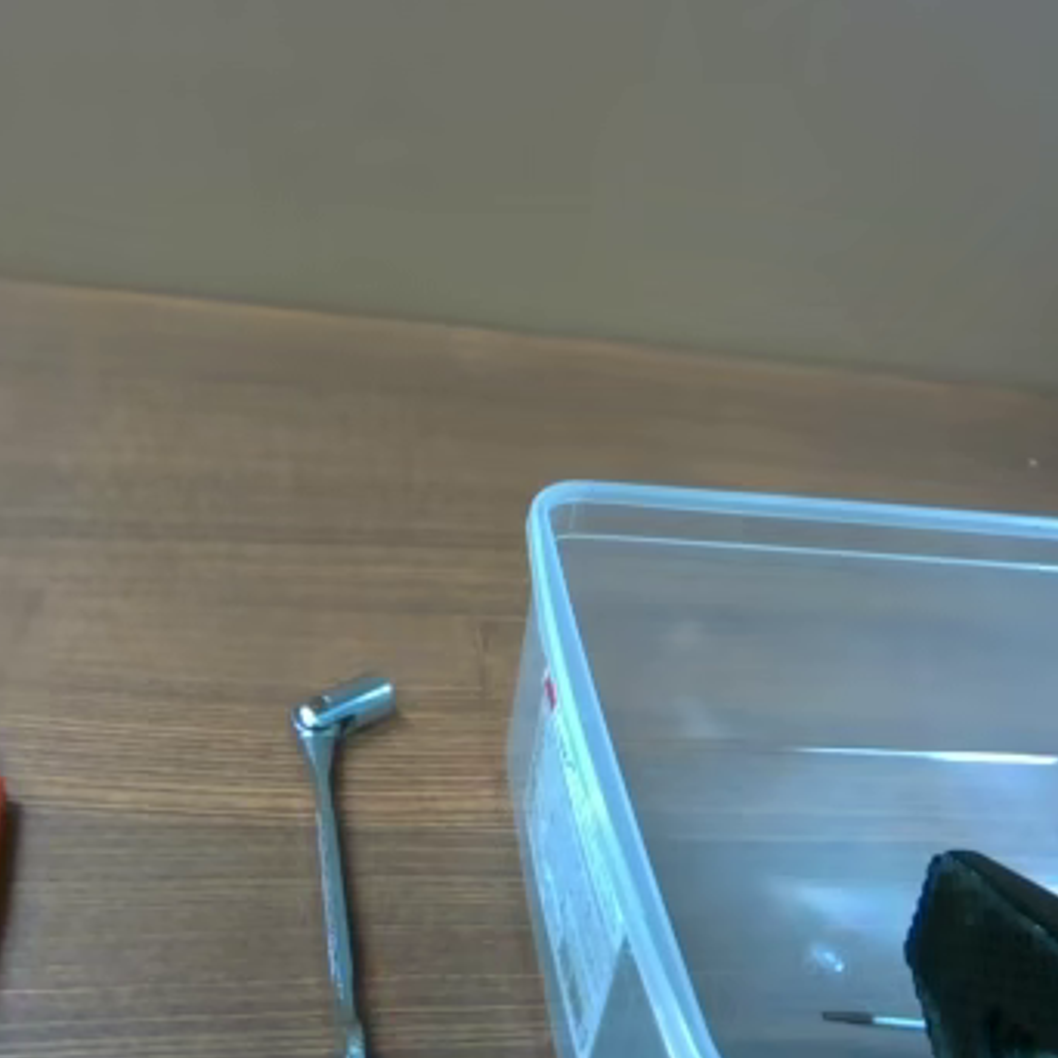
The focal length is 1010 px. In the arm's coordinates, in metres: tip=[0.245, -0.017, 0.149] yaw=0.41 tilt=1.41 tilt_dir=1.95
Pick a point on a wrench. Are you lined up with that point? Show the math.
Wrench: pixel (360, 700)
Going straight down, the gripper lands: below the picture
Error right in the picture ≈ -0.005 m
Error up in the picture ≈ 0.180 m
Picture right, in the arm's axes = (cos(yaw), sin(yaw)) = (cos(0.41), sin(0.41)) = (0.917, 0.399)
Picture up, in the arm's axes = (-sin(yaw), cos(yaw)) = (-0.399, 0.917)
Move = error right × picture right + error up × picture up = -0.005 × (0.917, 0.399) + 0.180 × (-0.399, 0.917) = (-0.076, 0.163) m
Target = tip + move = (0.245, -0.017) + (-0.076, 0.163) = (0.169, 0.146) m
Distance to move = √((-0.076)² + 0.163²) = 0.180 m
Lined up (within 0.02 m)? 0.180 ≥ 0.02, so no
